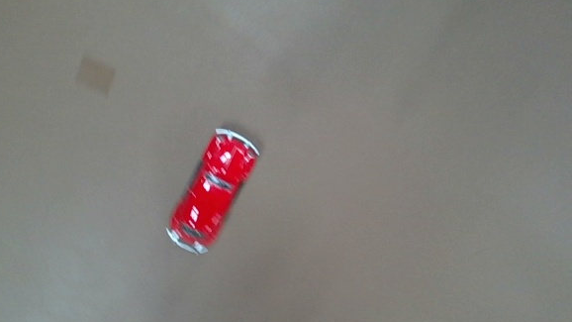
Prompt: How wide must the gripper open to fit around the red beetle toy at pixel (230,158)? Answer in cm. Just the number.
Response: 4.2

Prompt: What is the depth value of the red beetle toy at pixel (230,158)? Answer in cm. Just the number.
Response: 34.1

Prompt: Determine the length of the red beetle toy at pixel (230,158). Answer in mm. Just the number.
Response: 121

